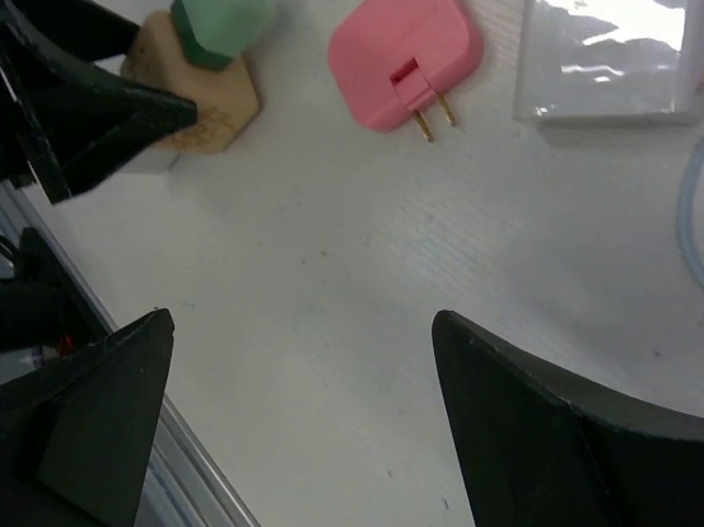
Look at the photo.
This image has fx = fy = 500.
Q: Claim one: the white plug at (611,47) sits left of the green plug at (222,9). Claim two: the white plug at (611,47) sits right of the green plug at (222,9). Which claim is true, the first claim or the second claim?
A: The second claim.
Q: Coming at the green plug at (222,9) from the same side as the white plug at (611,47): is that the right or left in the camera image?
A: Right.
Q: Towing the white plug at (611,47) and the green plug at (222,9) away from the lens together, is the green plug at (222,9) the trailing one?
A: No.
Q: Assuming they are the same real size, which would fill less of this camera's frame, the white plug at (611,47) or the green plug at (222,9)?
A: The green plug.
